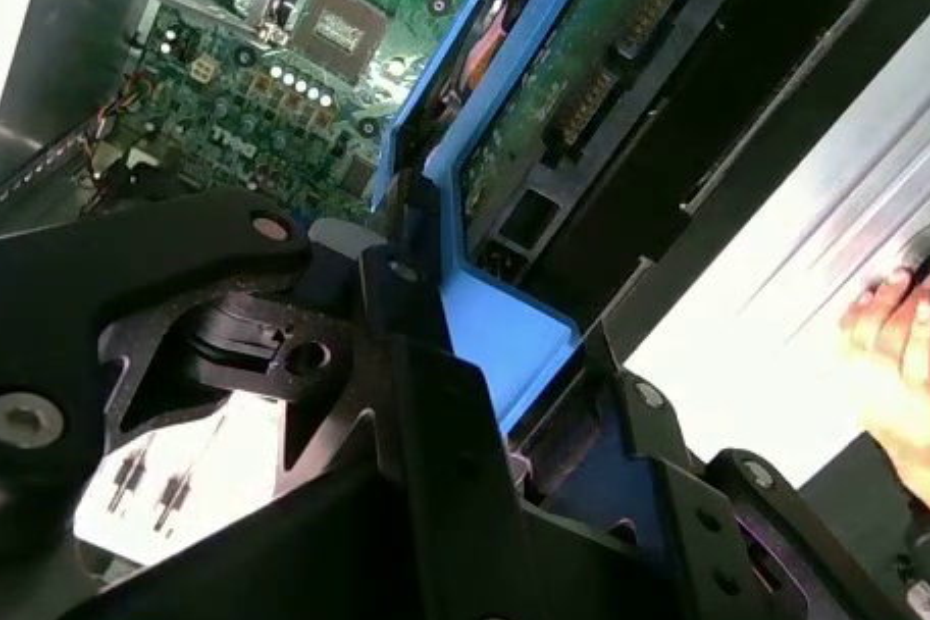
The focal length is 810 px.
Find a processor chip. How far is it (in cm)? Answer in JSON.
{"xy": [339, 31], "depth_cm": 41.5}
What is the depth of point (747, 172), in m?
0.281
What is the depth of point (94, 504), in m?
0.631
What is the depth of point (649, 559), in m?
0.093
